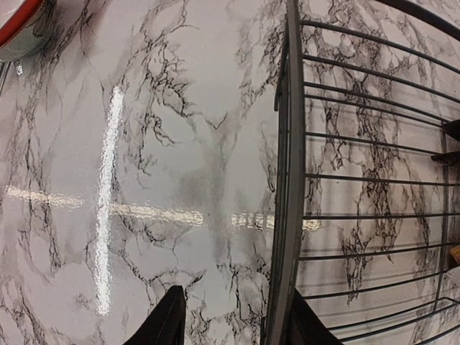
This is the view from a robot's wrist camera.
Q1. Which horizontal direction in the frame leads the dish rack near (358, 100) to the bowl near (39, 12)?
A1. left

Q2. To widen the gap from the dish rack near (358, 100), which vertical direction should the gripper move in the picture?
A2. down

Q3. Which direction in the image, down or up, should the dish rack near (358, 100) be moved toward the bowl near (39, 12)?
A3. up

